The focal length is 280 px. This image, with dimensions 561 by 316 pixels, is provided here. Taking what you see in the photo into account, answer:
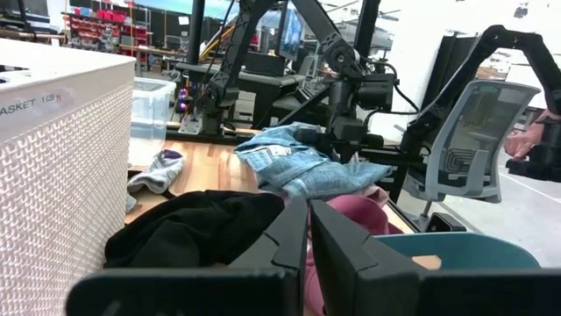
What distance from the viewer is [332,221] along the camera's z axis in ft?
0.28

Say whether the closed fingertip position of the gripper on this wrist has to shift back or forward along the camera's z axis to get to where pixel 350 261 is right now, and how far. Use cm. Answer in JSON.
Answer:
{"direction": "back", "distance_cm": 4.6}

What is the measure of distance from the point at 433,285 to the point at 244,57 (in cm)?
70.3

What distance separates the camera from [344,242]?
0.07m

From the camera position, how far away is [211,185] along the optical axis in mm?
602

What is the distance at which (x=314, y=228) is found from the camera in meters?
0.10

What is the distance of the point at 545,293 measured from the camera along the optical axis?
36mm

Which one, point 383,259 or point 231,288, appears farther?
point 383,259

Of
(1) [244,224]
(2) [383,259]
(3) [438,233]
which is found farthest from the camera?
(1) [244,224]

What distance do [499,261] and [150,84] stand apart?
0.79 metres

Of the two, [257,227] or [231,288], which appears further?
[257,227]

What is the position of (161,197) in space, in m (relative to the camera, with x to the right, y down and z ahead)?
(-0.221, 0.065, 0.517)

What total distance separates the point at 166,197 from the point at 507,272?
0.55m

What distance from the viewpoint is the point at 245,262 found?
6.1cm

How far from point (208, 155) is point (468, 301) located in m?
0.78

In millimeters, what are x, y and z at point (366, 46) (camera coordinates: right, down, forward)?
(274, -377, 923)

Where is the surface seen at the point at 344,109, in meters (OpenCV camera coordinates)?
(0.125, -0.105, 0.571)

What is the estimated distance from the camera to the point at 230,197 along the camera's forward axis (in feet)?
1.31

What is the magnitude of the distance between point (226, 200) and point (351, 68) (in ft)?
1.17

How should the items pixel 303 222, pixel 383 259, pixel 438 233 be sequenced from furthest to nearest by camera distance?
pixel 438 233 → pixel 303 222 → pixel 383 259

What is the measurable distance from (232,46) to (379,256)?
2.212 feet

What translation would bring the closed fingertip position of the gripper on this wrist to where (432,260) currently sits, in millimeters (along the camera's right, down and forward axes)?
(133, 75, 159)

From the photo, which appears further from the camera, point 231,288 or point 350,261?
point 350,261

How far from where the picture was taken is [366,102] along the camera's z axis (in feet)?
1.83

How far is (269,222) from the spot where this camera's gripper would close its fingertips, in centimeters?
28.6

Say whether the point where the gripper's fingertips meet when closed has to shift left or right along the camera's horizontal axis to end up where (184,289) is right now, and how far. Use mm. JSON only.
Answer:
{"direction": "left", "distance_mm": 23}

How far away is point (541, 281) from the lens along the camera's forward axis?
0.04 meters
